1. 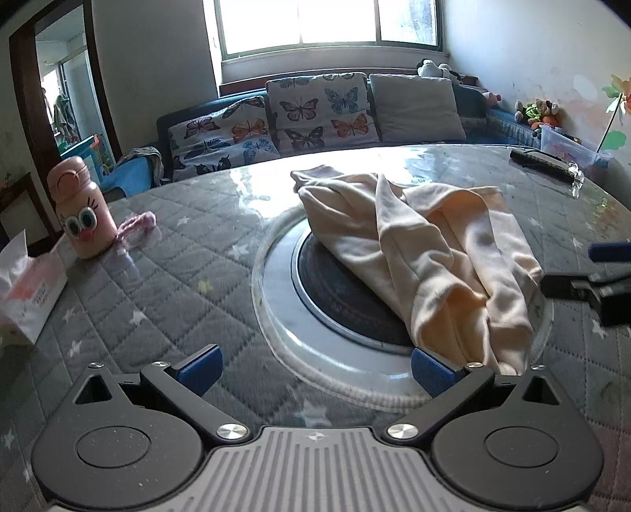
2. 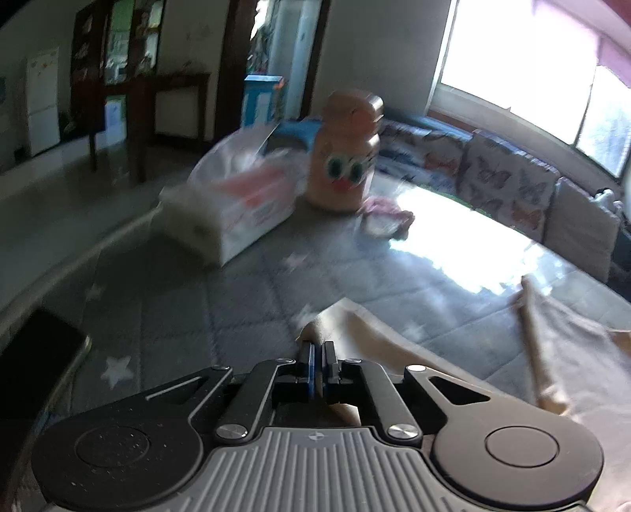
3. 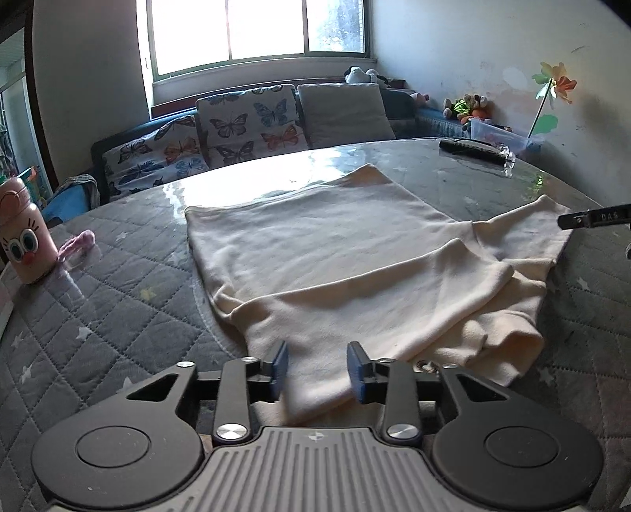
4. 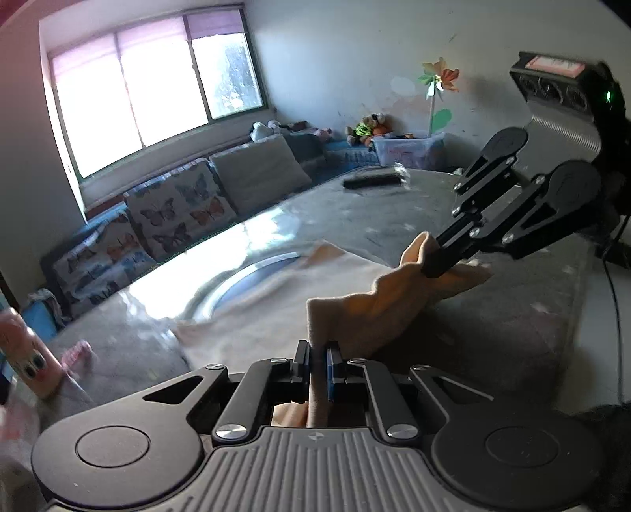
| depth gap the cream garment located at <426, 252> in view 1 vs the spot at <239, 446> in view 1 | 18 cm. |
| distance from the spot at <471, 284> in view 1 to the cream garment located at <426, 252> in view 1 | 5 cm. |
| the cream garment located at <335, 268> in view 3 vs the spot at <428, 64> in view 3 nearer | The cream garment located at <335, 268> in view 3. |
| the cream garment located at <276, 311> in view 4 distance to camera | 37 cm. |
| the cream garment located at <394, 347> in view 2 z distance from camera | 19 cm. |
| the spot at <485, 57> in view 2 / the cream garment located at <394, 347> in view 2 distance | 284 cm. |
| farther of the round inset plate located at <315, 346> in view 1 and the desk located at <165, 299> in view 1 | The desk. |
